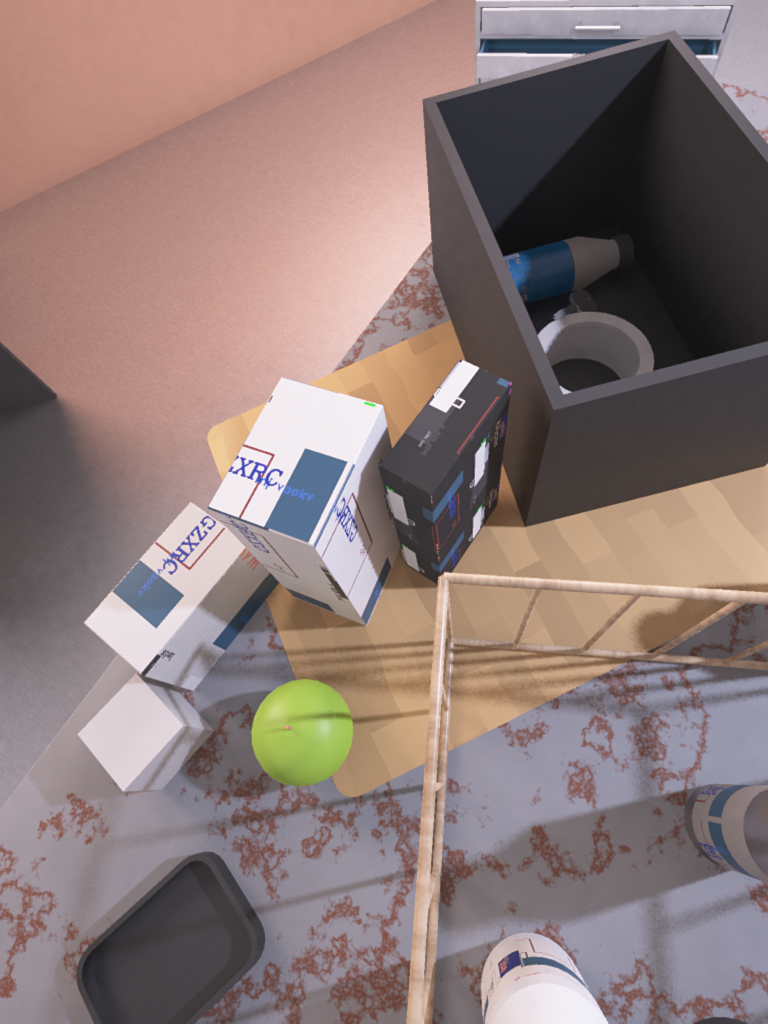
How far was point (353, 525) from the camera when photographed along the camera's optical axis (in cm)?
34.7

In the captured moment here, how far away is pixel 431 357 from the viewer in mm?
559

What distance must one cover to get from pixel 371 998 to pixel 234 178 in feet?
8.026

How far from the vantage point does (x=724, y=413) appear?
0.371 metres

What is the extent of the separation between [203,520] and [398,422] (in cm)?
20.3

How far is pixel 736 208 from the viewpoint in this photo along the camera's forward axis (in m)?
0.416

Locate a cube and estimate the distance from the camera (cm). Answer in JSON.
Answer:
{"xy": [145, 734], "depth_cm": 39.4}

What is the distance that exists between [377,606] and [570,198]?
1.393 ft

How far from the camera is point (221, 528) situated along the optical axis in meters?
0.418

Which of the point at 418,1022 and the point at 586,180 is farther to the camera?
the point at 586,180

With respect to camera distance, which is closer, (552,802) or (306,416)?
(306,416)

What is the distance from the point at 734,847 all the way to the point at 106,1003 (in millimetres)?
399

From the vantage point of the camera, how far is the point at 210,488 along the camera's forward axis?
5.344 feet

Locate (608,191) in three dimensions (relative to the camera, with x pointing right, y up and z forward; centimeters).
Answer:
(21.4, 30.6, 55.3)

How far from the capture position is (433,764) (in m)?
0.262

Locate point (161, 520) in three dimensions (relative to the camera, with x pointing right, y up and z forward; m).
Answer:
(-0.616, -0.024, 1.607)

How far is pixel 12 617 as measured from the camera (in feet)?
5.062

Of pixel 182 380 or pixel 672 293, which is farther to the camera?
pixel 182 380

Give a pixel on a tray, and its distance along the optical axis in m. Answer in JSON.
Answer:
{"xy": [173, 949], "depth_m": 0.384}
